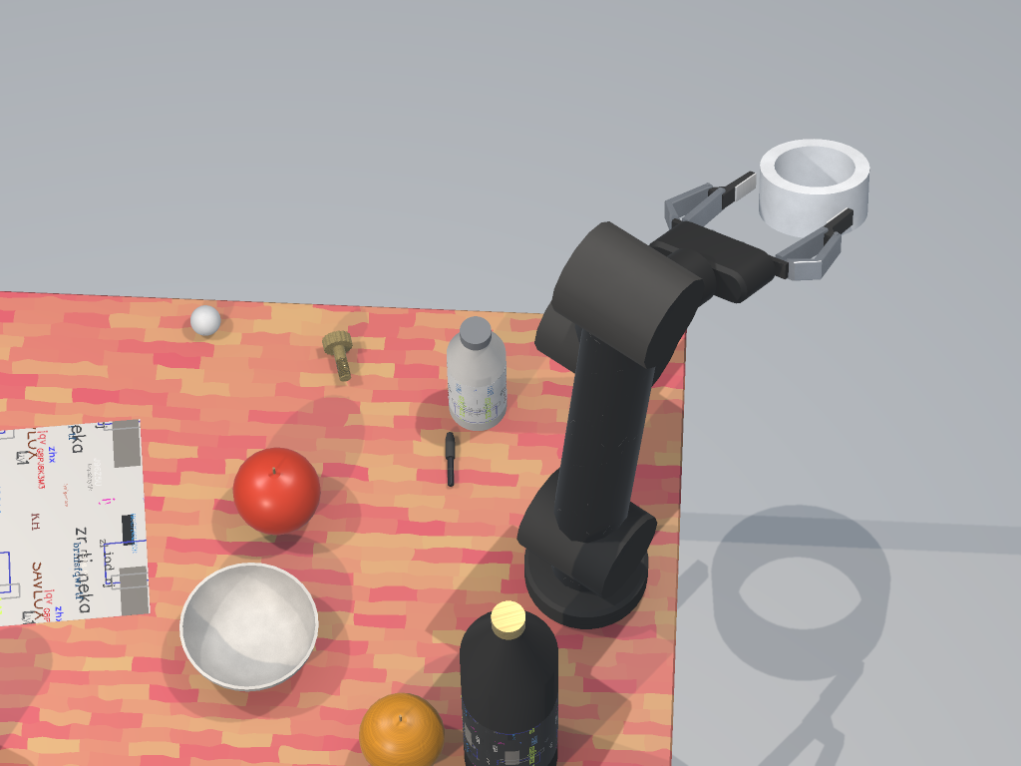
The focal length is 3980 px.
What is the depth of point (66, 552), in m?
3.836
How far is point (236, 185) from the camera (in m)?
4.731
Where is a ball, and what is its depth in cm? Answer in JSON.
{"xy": [205, 320], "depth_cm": 392.2}
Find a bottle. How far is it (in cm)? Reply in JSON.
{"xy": [510, 689], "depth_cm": 350.3}
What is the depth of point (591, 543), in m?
3.687
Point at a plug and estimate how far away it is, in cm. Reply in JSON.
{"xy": [450, 457], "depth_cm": 387.3}
